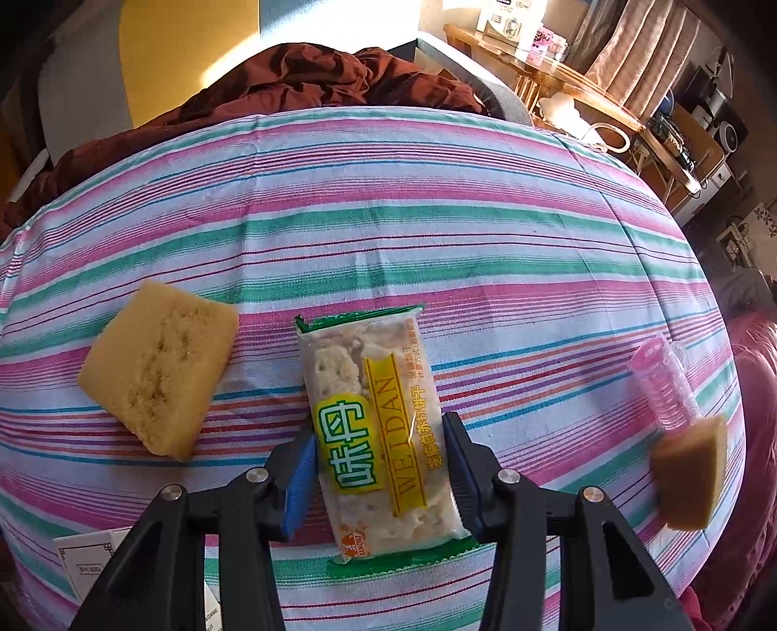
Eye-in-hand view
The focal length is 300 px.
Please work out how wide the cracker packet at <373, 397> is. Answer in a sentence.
From the image, the width of the cracker packet at <373, 397> is estimated at 4.6cm.
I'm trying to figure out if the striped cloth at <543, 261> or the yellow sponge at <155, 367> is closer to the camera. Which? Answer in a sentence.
Of the striped cloth at <543, 261> and the yellow sponge at <155, 367>, the one in front from the camera's view is the yellow sponge.
